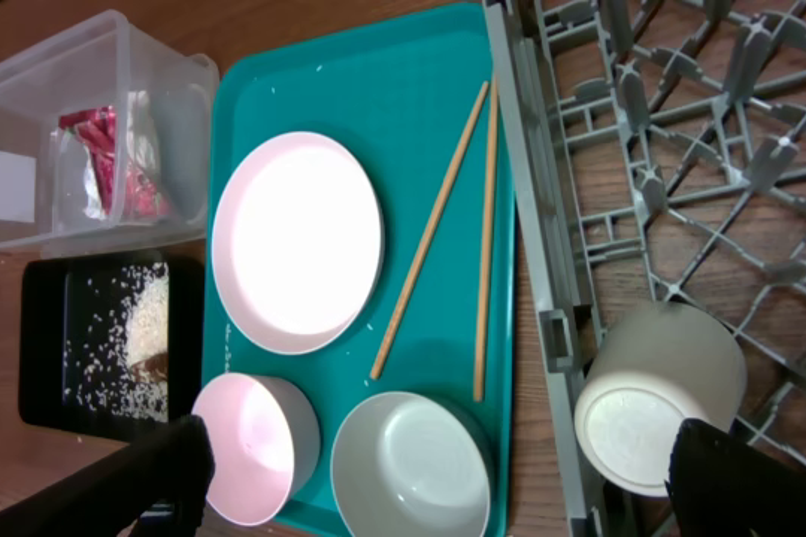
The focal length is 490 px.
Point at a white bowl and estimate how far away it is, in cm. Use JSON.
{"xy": [408, 463], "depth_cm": 36.3}
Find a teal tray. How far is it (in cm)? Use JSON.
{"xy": [375, 84], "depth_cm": 39.7}
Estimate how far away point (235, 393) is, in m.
0.418
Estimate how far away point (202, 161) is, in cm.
46.6
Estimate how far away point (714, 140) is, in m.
0.282
